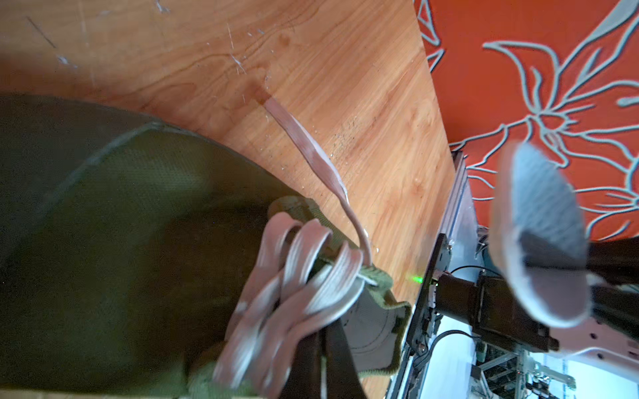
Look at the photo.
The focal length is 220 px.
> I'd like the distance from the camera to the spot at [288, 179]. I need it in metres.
0.178
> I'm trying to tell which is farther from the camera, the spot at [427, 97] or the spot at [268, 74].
spot at [427, 97]
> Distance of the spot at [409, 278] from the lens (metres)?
0.340
